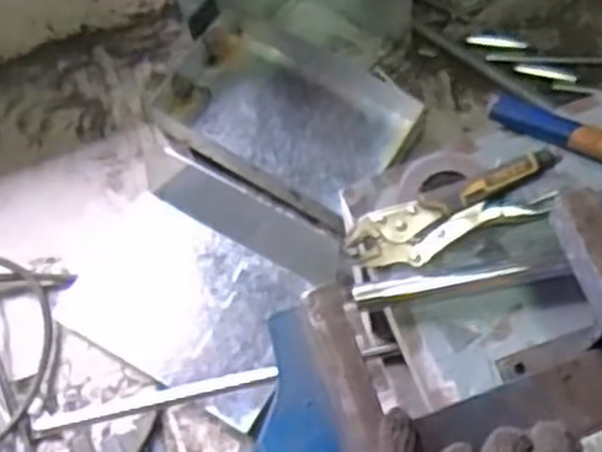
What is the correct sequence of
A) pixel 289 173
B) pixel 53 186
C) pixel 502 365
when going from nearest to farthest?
pixel 502 365 → pixel 289 173 → pixel 53 186

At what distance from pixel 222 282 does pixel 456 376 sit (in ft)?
2.135

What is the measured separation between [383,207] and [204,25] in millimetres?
653

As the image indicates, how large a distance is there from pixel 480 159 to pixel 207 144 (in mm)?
615

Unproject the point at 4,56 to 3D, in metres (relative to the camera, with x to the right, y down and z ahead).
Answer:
(-0.506, -0.290, 1.514)

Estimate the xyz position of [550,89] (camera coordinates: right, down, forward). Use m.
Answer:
(0.418, -0.229, 1.455)

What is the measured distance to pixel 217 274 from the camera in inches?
54.15

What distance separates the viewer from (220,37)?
1.404 meters

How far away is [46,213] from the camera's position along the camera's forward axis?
1451 millimetres

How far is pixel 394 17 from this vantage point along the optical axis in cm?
154.5

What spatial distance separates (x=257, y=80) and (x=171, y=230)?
0.904 feet

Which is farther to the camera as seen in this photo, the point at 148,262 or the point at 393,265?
the point at 148,262

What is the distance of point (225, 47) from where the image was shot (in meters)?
1.404

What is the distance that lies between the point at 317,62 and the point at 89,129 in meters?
0.414

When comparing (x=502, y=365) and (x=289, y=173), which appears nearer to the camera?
(x=502, y=365)

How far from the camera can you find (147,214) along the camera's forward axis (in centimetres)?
142.3

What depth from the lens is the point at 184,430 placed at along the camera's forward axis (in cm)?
131.3

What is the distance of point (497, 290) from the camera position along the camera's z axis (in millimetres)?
787

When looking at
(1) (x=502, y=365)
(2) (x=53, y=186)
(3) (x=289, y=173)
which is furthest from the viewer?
(2) (x=53, y=186)

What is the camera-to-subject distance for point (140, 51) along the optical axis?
1539mm

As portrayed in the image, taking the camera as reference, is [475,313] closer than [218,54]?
Yes

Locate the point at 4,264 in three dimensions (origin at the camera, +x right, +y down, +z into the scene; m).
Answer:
(-0.473, 0.061, 1.418)

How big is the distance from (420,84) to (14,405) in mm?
830
